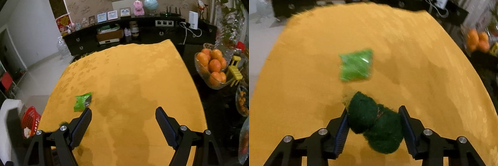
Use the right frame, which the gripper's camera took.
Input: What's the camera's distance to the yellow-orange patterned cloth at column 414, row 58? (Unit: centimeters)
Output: About 26.4 cm
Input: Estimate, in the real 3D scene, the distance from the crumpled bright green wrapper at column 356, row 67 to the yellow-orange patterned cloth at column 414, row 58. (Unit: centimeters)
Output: About 13.9 cm
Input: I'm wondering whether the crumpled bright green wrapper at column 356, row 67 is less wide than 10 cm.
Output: Yes
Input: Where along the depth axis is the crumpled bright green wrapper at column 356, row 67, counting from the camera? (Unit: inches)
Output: About 7.8 in
